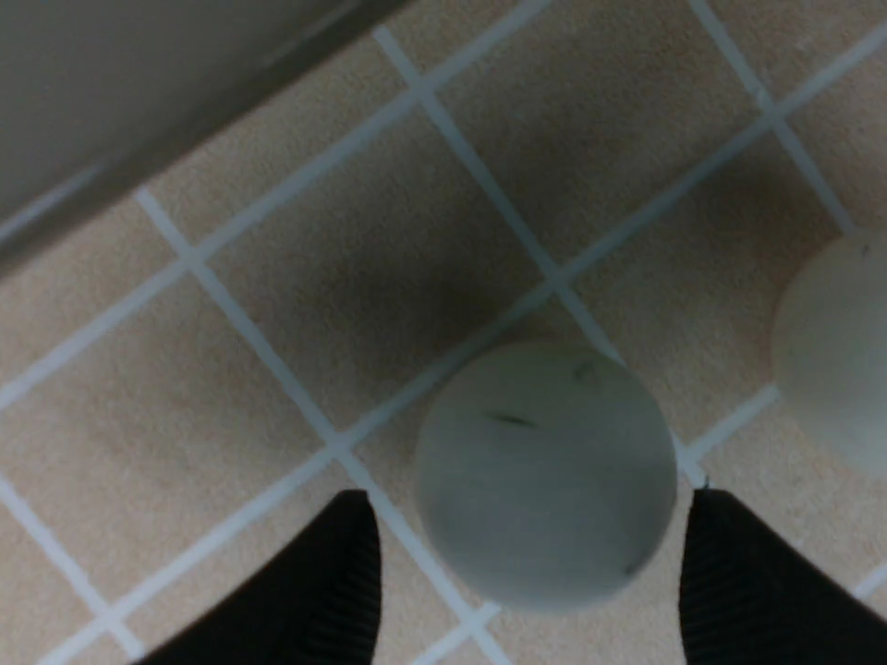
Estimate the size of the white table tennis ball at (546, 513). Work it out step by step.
Actual size ~ 3.8 cm
Endpoints: (546, 343), (546, 611)
Apparent size = 611 - 343 = 268 px
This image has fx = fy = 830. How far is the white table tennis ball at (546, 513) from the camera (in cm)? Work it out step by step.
Depth = focal length * actual size / apparent size = 830 * 3.8 / 268 = 11.8 cm
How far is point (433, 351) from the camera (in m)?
0.14
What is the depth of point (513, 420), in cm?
11.3
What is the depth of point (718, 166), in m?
0.15
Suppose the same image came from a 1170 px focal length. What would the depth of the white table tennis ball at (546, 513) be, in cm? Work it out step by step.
Depth = focal length * actual size / apparent size = 1170 * 3.8 / 268 = 16.6 cm
